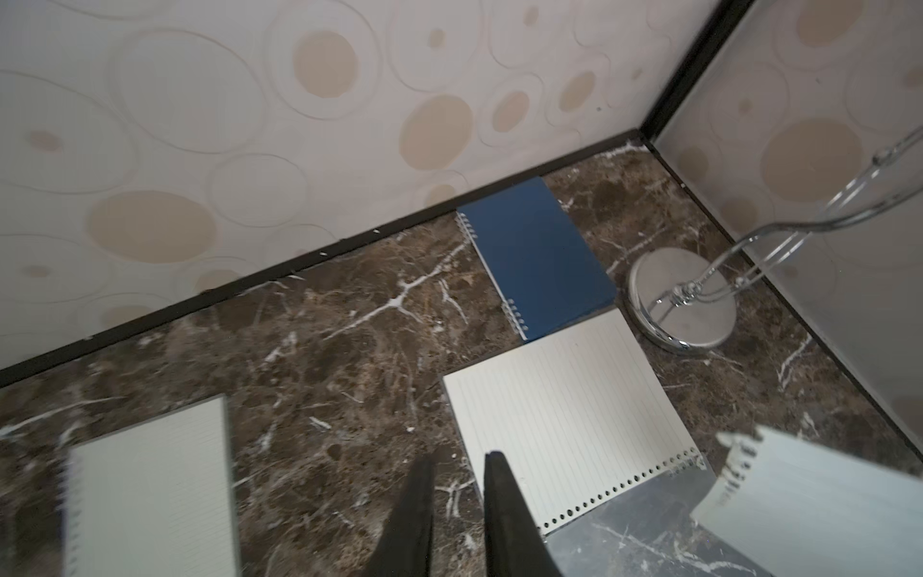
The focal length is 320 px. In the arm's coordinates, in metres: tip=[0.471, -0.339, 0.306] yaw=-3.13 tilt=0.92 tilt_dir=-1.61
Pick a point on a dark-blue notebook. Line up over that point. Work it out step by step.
Dark-blue notebook: pixel (533, 255)
Spot straight below the gripper: (443, 459)
Gap right in the image ≈ 0.125 m
Gap up in the image ≈ 0.244 m
Image right, in the arm's axes = (cos(yaw), sin(yaw)) = (cos(-3.13), sin(-3.13)) = (-1.000, -0.012)
Image up, in the arm's axes = (-sin(yaw), cos(yaw)) = (0.012, -1.000)
Move = gap right × image right + gap up × image up = 0.125 × (-1.000, -0.012) + 0.244 × (0.012, -1.000) = (-0.122, -0.245) m
Target = tip + move = (0.471, -0.339) + (-0.122, -0.245) = (0.349, -0.584) m
Distance to move = √((-0.122)² + (-0.245)²) = 0.274 m
Lined up already (within 0.02 m)? 0.274 ≥ 0.02, so no
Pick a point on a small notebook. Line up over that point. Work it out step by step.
Small notebook: pixel (150, 494)
Spot straight below the gripper: (443, 459)
Gap right in the image ≈ -0.301 m
Gap up in the image ≈ -0.029 m
Image right, in the arm's axes = (cos(yaw), sin(yaw)) = (cos(-3.13), sin(-3.13)) = (-1.000, -0.012)
Image up, in the arm's axes = (-sin(yaw), cos(yaw)) = (0.012, -1.000)
Move = gap right × image right + gap up × image up = -0.301 × (-1.000, -0.012) + (-0.029) × (0.012, -1.000) = (0.301, 0.033) m
Target = tip + move = (0.471, -0.339) + (0.301, 0.033) = (0.772, -0.306) m
Distance to move = √(0.301² + 0.033²) = 0.303 m
Lined up already (within 0.02 m)? 0.303 ≥ 0.02, so no
